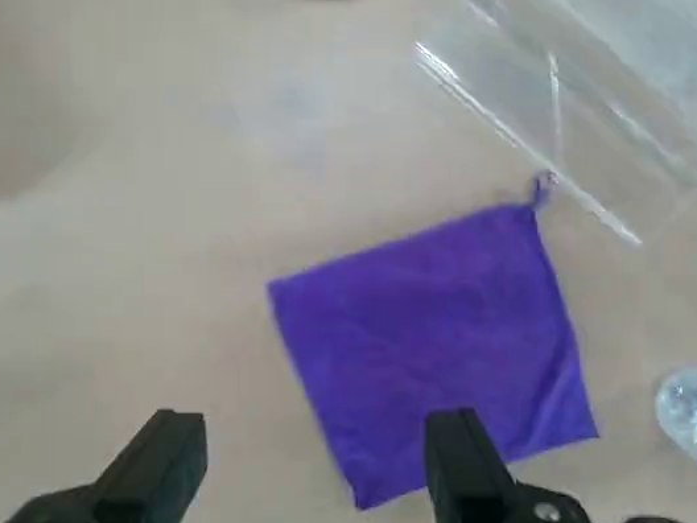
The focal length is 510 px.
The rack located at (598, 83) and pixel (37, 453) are 73.1 centimeters apart.
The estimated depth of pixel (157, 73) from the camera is 49.9 centimeters.
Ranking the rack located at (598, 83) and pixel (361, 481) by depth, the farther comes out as pixel (361, 481).
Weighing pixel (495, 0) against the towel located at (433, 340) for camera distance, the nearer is pixel (495, 0).
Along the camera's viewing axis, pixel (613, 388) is 54.5 centimeters out.
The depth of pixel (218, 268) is 54.0 centimeters.
